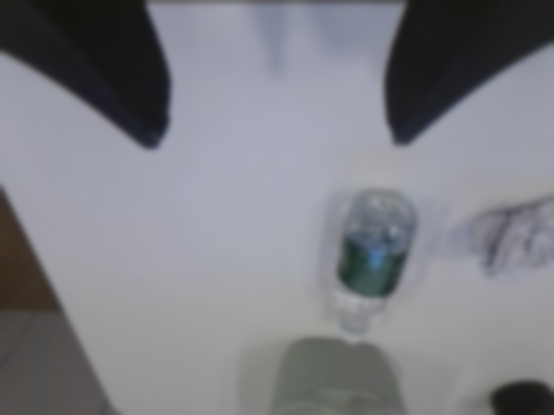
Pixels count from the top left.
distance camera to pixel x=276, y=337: 21 inches
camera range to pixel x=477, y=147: 14 inches
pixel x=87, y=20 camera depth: 3 inches
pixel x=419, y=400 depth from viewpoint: 24 inches
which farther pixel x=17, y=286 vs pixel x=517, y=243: pixel x=17, y=286
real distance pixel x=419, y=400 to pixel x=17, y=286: 60 inches
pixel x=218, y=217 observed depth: 16 inches
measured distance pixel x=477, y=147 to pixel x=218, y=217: 9 inches
